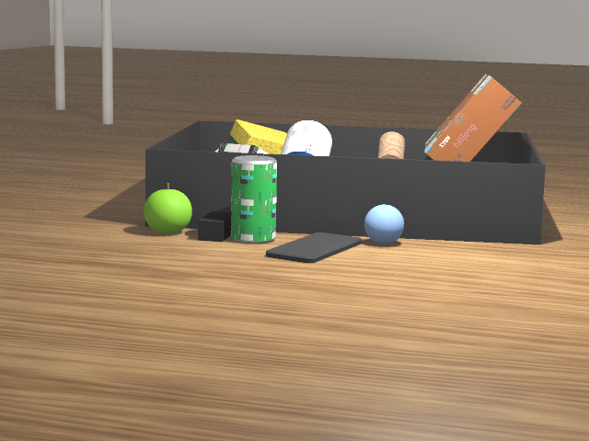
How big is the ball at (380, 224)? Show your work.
Actual span ≈ 5.6 cm
Opposite edges: (364, 224), (403, 224)
Span in the image = 403 - 364 = 39 px
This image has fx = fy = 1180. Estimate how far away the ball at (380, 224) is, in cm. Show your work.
Distance from the camera = focal length · actual span / span in the image = 1180 · 5.6 / 39 = 169.4 cm
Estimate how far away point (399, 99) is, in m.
3.980
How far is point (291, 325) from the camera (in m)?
1.302
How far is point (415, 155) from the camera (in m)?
2.139
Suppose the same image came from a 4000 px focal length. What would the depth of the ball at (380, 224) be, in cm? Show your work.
Distance from the camera = focal length · actual span / span in the image = 4000 · 5.6 / 39 = 574.4 cm
